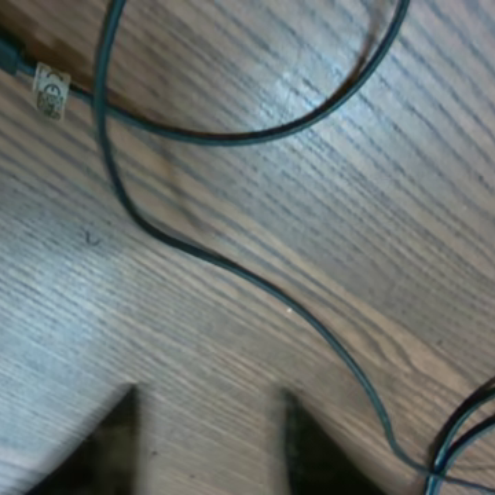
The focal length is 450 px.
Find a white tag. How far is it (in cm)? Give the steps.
Position in the image: (51, 87)
Edges: (44, 115), (55, 70)
Size in the image = √((55 - 44)² + (115 - 70)²) = 46 px
Real size ≈ 1.5 cm
Distance = focal length · real size / size in the image = 450 · 1.5 / 46 = 14.7 cm
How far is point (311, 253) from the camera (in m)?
0.186
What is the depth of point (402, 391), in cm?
22.5
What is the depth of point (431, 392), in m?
0.227
